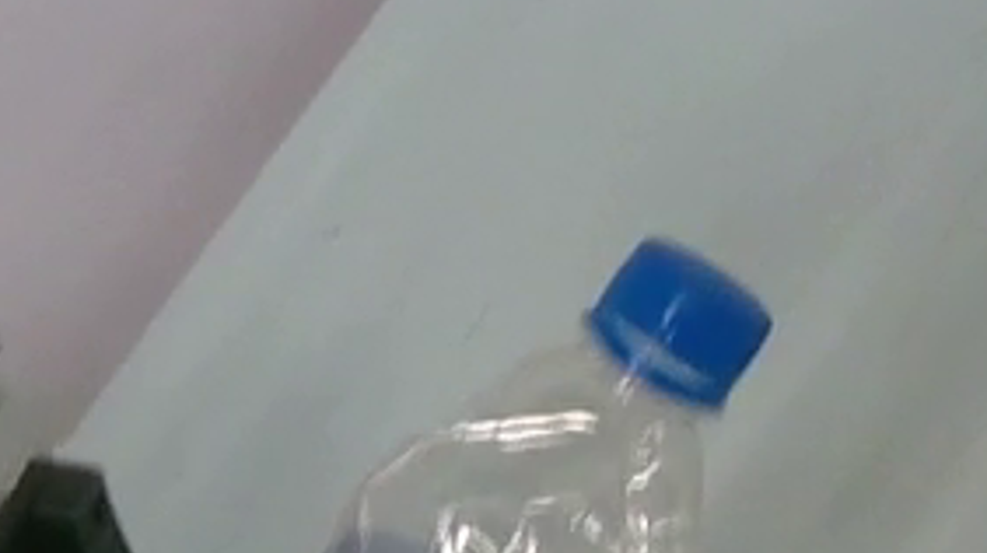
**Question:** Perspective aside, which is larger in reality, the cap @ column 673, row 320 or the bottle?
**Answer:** bottle

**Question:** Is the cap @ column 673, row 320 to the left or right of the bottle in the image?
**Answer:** right

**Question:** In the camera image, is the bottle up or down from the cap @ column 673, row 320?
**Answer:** down

